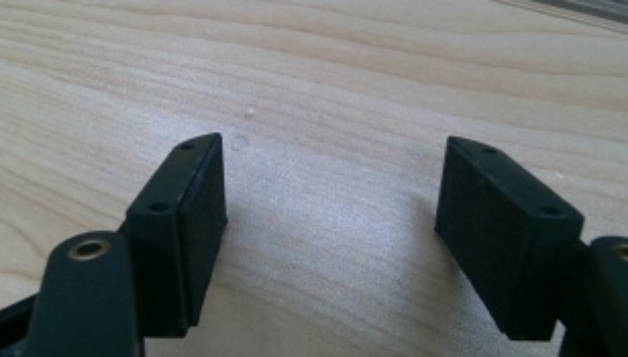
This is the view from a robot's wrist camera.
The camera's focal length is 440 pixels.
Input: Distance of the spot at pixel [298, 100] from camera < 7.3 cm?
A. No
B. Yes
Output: A
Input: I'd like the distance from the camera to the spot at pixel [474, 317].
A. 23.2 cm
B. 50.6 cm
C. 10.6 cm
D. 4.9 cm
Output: C
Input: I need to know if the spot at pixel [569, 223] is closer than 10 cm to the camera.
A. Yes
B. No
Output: A
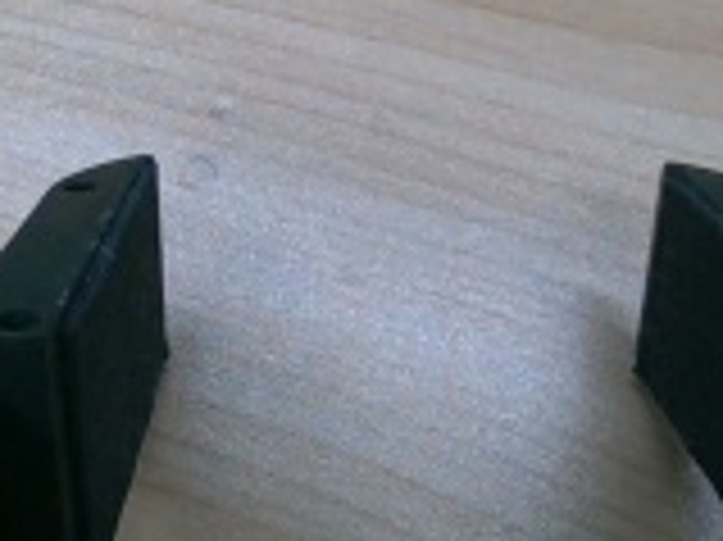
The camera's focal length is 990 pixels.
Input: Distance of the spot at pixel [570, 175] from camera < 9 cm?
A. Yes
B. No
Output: B
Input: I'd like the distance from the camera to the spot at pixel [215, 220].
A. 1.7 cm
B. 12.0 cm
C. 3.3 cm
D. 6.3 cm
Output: B
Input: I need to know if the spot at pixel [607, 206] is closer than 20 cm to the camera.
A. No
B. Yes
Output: B
